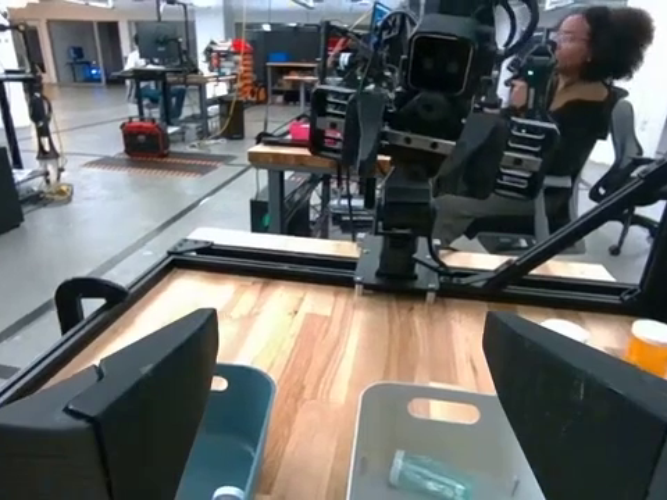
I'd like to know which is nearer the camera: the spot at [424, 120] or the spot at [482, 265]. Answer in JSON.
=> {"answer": "spot at [424, 120]"}
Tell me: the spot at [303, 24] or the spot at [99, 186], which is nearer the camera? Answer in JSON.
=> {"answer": "spot at [99, 186]"}
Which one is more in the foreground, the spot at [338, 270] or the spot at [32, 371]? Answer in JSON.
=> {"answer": "spot at [32, 371]"}
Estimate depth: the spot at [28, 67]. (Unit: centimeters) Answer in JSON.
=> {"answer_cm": 371.9}
